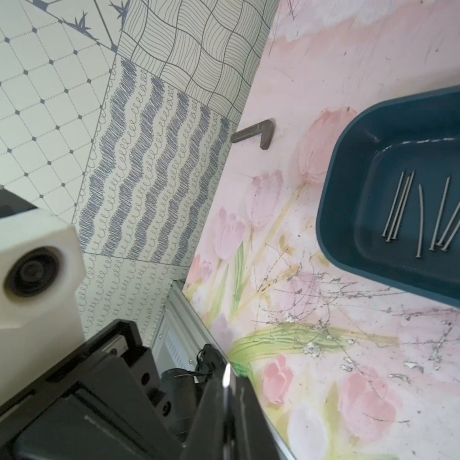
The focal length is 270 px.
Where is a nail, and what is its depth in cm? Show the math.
Position in the image: (449, 176)
Edge pixels: (431, 250), (447, 177)
Size in pixels = √((447 − 431)² + (250 − 177)²) = 75 px
Physical size ≈ 7.1 cm
Distance from the camera = focal length × physical size / size in pixels = 270 × 7.1 / 75 = 25.6 cm
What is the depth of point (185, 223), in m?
0.659
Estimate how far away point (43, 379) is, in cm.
12.8
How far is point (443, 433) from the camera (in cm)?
24.8
